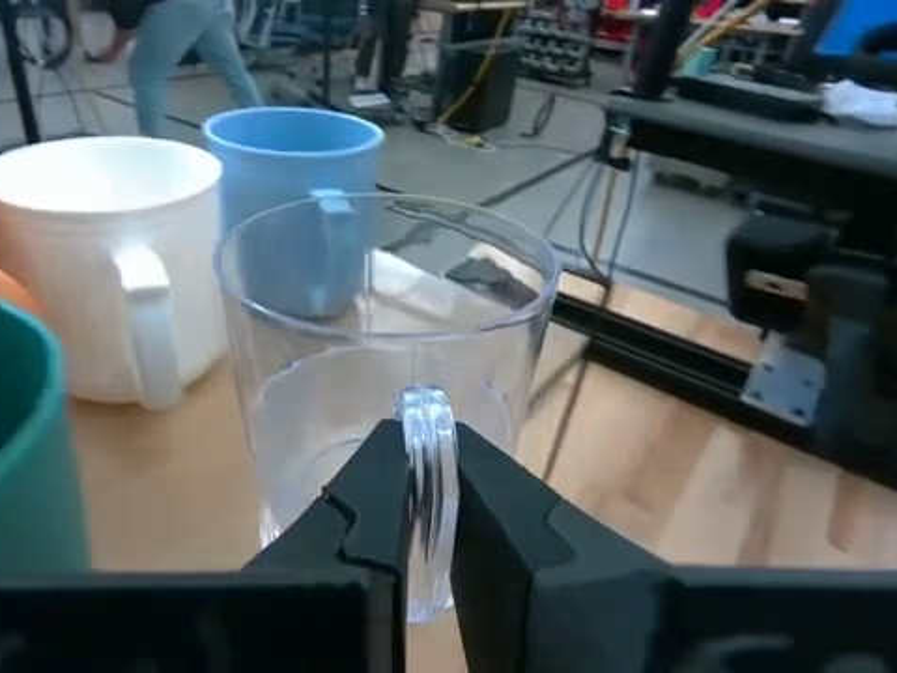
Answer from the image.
1. Swinging the camera right or left: which one points it more away from the handle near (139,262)? Answer in JSON.
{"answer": "right"}
2. Suppose a fan blew on the handle from the side that faces away from the centre of the picture. Which way would it get pushed, right or left? Answer in JSON.
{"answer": "right"}
